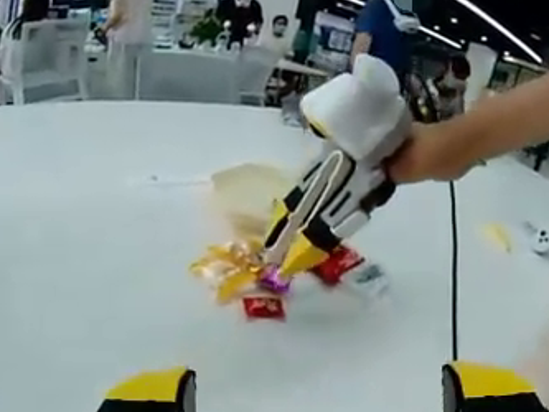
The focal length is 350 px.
How far into the scene is pixel (475, 56), counting from the camera in centimetres?
508.3

depth check: pixel (147, 165) beyond pixel (238, 391)? Reply YES or NO.
YES

Would you say pixel (460, 231) or pixel (289, 396) is farther from the camera?
pixel (460, 231)

